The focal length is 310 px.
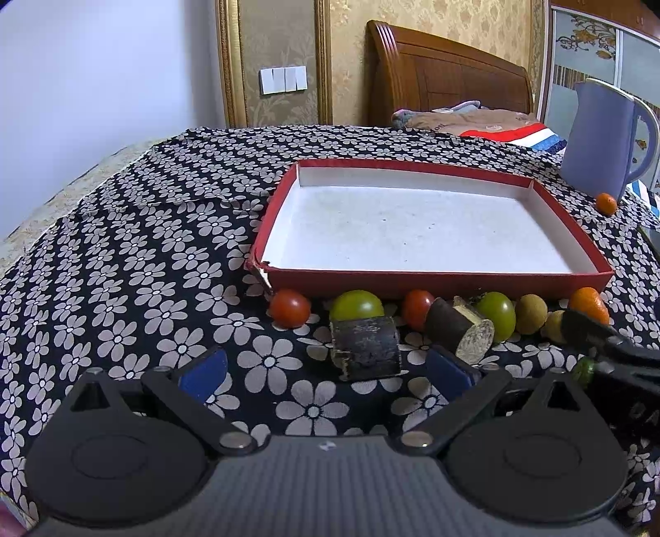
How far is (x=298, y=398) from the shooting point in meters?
0.160

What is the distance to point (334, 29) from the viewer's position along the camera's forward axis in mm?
906

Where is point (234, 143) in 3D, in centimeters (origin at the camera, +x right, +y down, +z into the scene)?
(-18.2, -26.1, 55.3)

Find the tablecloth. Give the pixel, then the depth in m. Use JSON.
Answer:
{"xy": [123, 256], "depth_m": 0.279}

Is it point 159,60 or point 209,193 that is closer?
point 209,193

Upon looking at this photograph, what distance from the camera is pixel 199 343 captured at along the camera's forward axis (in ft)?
0.611

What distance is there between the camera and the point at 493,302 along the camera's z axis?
0.186 meters

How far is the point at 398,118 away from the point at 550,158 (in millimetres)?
680

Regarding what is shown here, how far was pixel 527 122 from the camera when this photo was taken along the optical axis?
1.385 meters

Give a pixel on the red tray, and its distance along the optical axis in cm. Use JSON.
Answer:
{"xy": [432, 285], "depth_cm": 20.4}

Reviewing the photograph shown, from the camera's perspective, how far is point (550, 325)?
184 mm

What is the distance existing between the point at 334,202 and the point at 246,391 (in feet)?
0.759

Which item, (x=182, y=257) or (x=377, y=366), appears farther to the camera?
(x=182, y=257)

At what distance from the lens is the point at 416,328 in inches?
7.90

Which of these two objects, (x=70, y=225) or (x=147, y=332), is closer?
(x=147, y=332)

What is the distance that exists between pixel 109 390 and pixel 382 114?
1.329m

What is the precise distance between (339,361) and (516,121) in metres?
1.809

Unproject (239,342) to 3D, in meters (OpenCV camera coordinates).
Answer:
(-0.054, 0.041, 0.183)

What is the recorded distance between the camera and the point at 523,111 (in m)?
1.813
